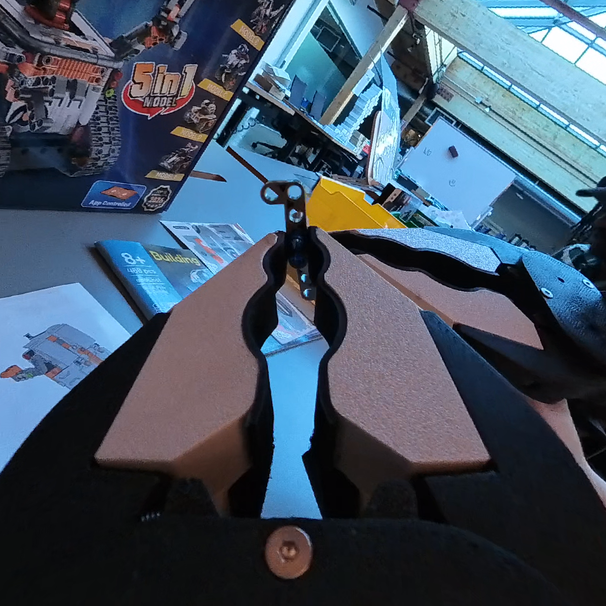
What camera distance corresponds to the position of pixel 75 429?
0.071 metres

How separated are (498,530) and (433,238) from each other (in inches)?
5.82

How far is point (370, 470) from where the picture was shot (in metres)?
0.071

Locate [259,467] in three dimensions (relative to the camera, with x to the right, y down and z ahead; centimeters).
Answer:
(-2.3, 8.6, 22.1)

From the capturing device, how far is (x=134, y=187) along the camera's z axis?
12.71 inches

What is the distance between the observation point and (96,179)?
0.942 feet

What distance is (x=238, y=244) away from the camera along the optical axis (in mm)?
440

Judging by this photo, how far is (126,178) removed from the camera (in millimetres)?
309

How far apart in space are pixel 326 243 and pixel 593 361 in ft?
0.408

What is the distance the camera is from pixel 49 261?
0.243 m

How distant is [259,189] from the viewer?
2.289ft

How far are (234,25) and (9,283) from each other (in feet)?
0.743

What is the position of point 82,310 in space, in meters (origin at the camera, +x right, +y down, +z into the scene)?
(-0.126, 0.003, 0.230)

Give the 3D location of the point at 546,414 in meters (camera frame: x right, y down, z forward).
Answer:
(0.105, 0.047, 0.178)

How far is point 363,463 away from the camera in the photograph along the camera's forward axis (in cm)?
7.2
